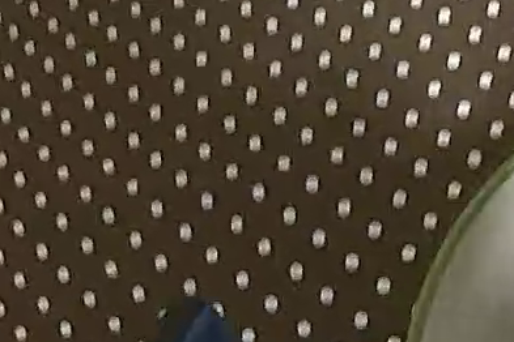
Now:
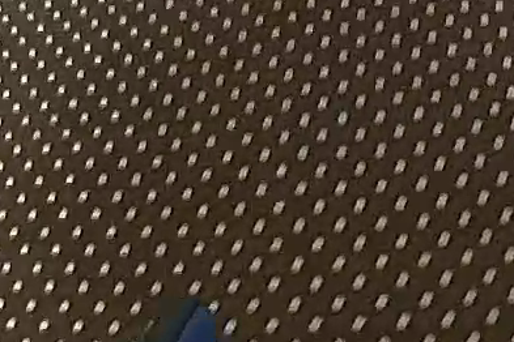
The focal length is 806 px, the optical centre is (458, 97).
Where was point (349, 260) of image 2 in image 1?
out of view
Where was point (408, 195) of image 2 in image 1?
out of view
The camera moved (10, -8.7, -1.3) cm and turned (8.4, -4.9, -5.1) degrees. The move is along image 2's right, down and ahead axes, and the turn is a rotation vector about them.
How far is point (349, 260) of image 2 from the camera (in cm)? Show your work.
Same point in image 1: out of view, so can't triangulate
Estimated depth ≈ 30.3 cm
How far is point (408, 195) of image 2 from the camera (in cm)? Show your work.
Same point in image 1: out of view, so can't triangulate
Estimated depth ≈ 32.0 cm
